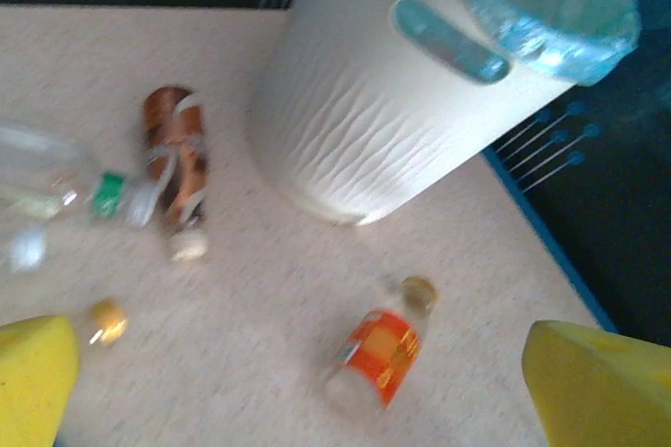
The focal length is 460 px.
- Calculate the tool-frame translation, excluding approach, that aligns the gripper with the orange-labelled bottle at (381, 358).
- right 69 millimetres, then down 238 millimetres
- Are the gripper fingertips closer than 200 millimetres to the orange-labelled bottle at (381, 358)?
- no
